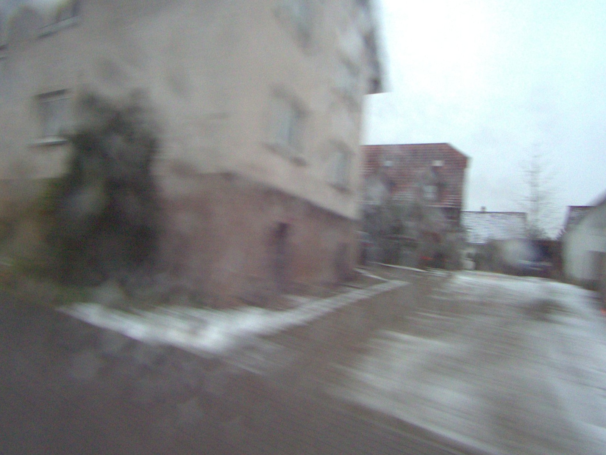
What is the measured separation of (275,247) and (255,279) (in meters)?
1.45

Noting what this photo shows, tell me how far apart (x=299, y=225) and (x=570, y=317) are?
22.5ft

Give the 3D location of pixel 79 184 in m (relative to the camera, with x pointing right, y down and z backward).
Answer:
(-3.35, -0.62, -5.47)

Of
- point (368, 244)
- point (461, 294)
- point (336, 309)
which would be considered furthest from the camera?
point (368, 244)

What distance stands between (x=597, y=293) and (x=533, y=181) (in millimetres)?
22155

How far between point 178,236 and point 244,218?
1.34 m

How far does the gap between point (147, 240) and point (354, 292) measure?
6216 mm

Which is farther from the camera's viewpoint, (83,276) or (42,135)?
(42,135)

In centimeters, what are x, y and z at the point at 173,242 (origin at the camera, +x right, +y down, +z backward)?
(-259, 29, -735)

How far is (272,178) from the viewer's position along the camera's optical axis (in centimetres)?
853

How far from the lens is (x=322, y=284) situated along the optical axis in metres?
11.3

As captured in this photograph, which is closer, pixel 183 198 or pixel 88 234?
pixel 88 234

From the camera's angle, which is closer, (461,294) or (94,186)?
(94,186)

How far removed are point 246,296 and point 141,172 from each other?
9.97ft

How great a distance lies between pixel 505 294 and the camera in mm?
12675

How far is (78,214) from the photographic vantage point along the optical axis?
551cm

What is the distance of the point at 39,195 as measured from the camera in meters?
5.91

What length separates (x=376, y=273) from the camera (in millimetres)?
15701

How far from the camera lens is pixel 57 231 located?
224 inches

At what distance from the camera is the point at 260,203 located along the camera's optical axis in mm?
7854

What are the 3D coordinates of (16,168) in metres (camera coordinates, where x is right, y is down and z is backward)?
(-8.13, -1.61, -10.30)

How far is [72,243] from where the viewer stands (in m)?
5.60

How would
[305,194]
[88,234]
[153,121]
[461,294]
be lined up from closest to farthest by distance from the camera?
1. [88,234]
2. [153,121]
3. [305,194]
4. [461,294]
